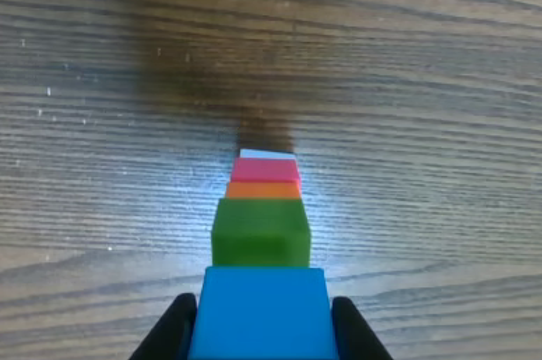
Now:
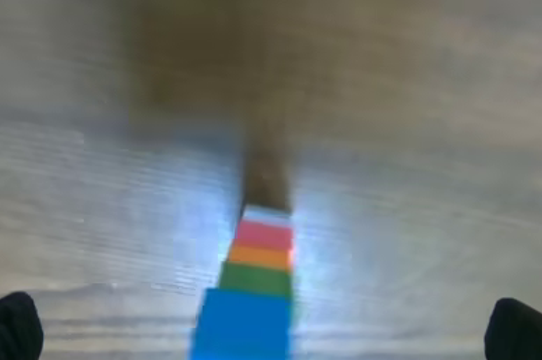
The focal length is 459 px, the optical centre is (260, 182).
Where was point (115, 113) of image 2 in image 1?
[84, 59]
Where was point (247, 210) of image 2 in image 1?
[243, 150]
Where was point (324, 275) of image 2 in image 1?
[337, 212]
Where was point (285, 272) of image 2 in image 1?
[292, 203]
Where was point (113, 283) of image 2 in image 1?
[109, 248]
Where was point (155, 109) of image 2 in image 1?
[129, 49]
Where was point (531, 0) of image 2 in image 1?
out of view
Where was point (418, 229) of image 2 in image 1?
[433, 152]
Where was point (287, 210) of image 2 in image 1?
[288, 146]
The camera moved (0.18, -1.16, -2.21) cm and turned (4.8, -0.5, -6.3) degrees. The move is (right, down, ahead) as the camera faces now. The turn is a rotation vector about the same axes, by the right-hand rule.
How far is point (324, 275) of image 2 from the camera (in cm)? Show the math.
Same point in image 1: (337, 212)
Lens distortion: small
Corrected for the turn = (337, 212) rotated by (-4.8, 0.5, 6.3) degrees = (336, 260)
Shift in y = 260 - 275 = -15 px
Pixels from centre = 260 - 182 = 78 px
Depth = (focal length × move down - pixels from centre × move ahead) / shift = (459 × (-1.16) - 78 × (-2.21)) / (-15) = (-532.44 - (-172.38)) / (-15) = -360.06 / (-15) = 24.0 cm
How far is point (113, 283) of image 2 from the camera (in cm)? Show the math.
Same point in image 1: (109, 248)
Lens distortion: small
Corrected for the turn = (109, 248) rotated by (-4.8, 0.5, 6.3) degrees = (103, 270)
Shift in y = 270 - 283 = -13 px
Pixels from centre = 270 - 182 = 88 px
Depth = (focal length × move down - pixels from centre × move ahead) / shift = (459 × (-1.16) - 88 × (-2.21)) / (-13) = (-532.44 - (-194.48)) / (-13) = -337.96 / (-13) = 26.0 cm
